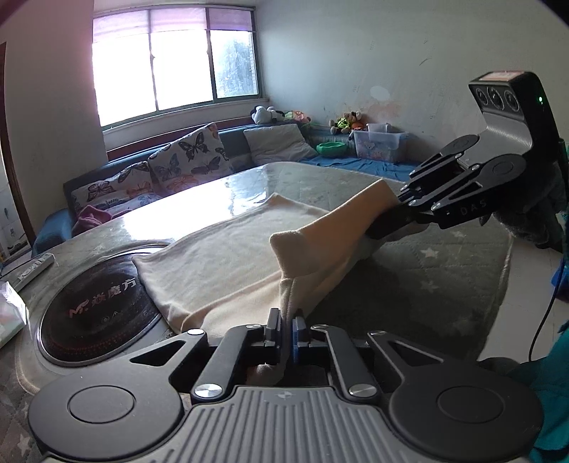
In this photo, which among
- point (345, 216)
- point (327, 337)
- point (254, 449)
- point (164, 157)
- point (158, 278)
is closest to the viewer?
point (254, 449)

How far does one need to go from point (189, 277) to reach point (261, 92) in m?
3.390

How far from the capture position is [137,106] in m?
2.134

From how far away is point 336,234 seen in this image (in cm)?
19.9

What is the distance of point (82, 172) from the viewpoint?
1.473 meters

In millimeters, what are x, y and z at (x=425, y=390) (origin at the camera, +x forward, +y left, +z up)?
(55, -36, -36)

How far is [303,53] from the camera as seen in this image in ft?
7.459

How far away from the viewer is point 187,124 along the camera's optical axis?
247.6cm

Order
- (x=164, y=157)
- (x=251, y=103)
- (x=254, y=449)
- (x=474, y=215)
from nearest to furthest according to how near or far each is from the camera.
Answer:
(x=254, y=449), (x=474, y=215), (x=164, y=157), (x=251, y=103)

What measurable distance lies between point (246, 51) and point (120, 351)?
3.605 metres

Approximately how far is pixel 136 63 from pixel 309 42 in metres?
1.837

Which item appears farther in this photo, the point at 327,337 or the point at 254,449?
the point at 327,337

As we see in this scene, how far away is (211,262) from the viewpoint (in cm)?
33.3

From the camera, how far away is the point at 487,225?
361 mm

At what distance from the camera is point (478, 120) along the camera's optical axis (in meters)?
1.424

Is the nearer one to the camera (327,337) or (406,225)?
(327,337)

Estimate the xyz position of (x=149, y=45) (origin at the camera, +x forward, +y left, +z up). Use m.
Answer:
(1.885, 1.448, 2.178)

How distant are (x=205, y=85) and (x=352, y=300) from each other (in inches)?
124.90

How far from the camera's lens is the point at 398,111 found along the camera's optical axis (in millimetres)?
1907

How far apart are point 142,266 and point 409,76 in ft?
7.619

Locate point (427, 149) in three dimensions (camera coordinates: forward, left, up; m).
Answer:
(1.870, -1.188, 0.853)

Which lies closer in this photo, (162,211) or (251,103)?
(162,211)

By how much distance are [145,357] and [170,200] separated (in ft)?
1.993
